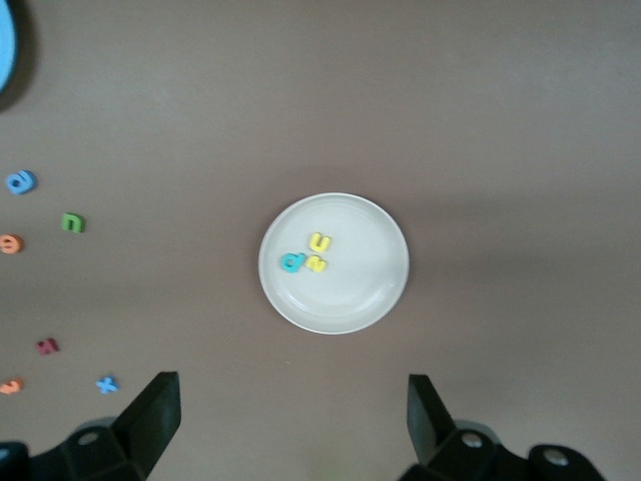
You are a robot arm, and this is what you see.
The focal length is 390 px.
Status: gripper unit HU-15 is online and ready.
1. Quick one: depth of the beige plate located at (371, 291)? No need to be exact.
545 mm
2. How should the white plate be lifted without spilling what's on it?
Grip it by the rim and keep it level so the letters don't slide off.
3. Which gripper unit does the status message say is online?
The gripper unit that is online is HU-15.
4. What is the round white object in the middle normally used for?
Serving food.
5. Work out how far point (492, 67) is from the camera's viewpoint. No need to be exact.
477 mm
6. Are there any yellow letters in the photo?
Yes, there are.
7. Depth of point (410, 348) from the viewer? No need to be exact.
576 mm
